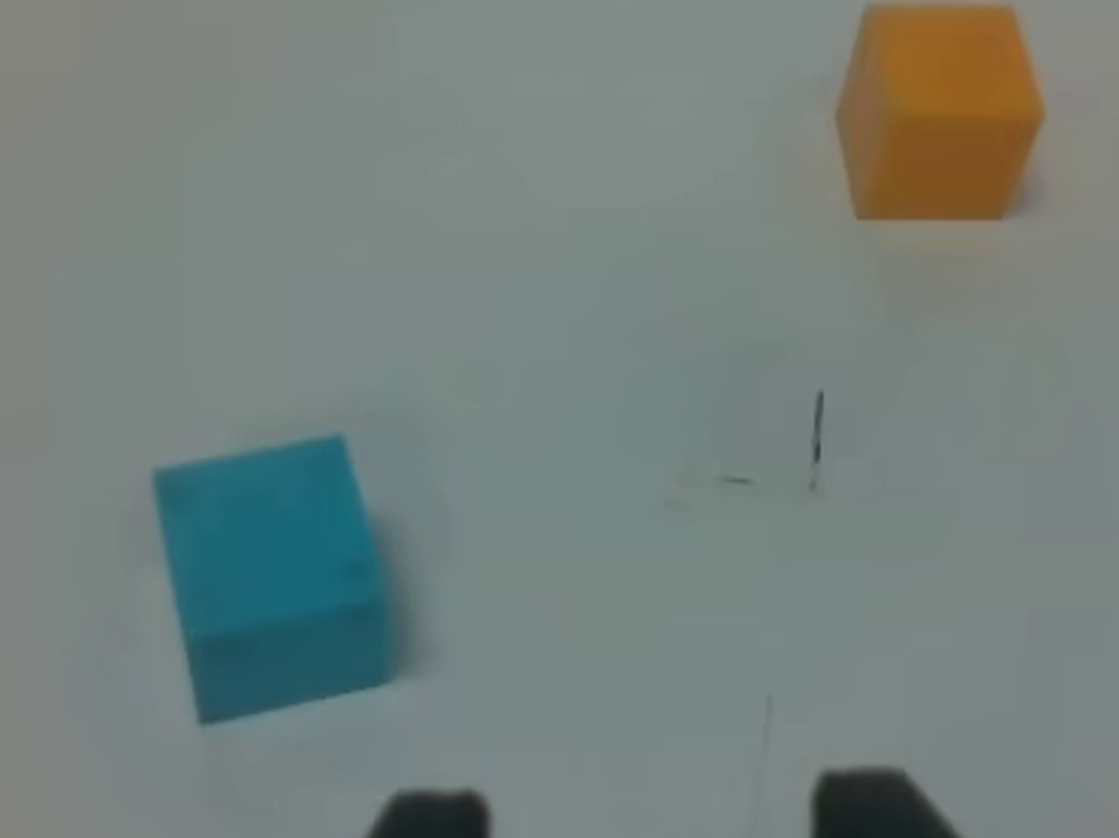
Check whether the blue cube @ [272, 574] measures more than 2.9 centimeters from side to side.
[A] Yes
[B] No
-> A
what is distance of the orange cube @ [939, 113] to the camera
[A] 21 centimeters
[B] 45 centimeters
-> B
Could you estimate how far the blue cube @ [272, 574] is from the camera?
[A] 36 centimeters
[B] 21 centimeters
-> A
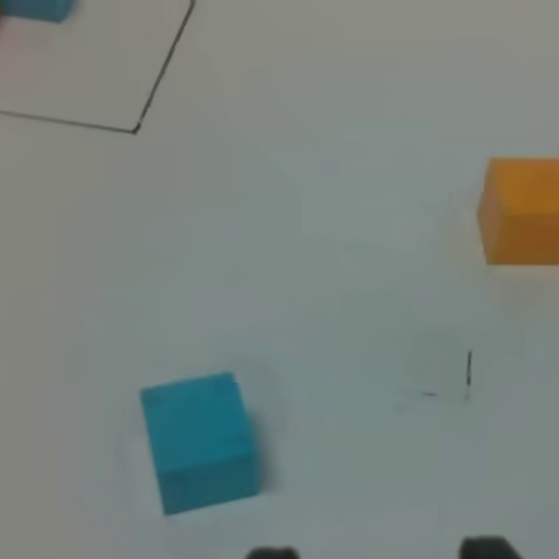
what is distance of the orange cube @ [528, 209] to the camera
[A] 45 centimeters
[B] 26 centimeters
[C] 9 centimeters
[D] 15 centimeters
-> A
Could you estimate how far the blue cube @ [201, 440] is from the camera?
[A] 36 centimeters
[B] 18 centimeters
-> A
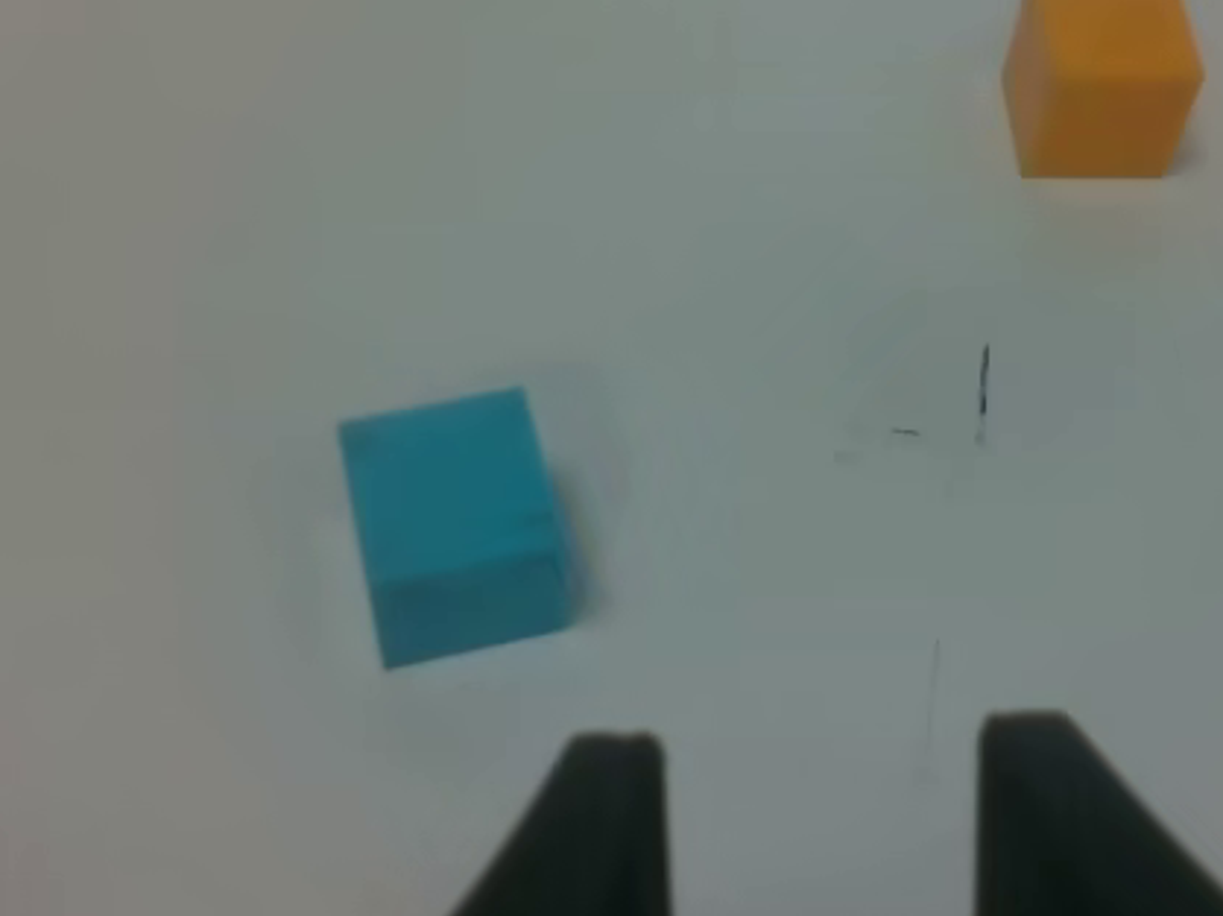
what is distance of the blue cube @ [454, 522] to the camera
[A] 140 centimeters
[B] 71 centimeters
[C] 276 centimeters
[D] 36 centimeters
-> D
